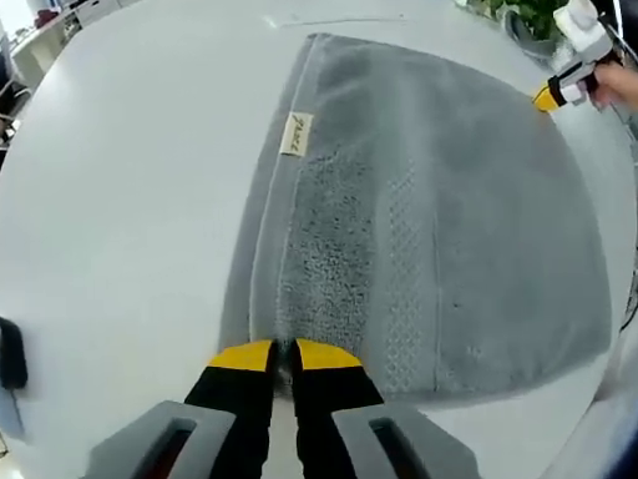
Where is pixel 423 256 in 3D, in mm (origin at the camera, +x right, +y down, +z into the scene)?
(59, 10, 141)

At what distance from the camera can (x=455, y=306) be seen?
13.8 centimetres

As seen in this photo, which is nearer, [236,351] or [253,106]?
[236,351]

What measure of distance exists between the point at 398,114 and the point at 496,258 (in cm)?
12.3

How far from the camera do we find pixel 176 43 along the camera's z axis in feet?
0.788

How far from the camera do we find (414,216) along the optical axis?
148 millimetres

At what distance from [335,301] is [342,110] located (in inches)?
4.96

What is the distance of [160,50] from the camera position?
9.15 inches

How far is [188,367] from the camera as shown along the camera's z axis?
115 millimetres

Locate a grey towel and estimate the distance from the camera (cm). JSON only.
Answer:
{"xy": [441, 228], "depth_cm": 15.0}

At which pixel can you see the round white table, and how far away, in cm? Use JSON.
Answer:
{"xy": [130, 193], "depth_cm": 15.0}

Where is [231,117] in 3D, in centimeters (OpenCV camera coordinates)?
(-6.8, -9.5, 18.2)

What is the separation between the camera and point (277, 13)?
28.2 cm

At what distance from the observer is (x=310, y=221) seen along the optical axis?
0.462ft

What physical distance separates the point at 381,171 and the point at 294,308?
0.094 metres

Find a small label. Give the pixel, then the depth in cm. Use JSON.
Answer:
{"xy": [295, 132], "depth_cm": 16.1}

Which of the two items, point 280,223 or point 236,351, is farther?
point 280,223

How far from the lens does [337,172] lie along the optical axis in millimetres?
150

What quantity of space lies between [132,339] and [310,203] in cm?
13.1

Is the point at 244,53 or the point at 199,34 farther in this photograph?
the point at 199,34
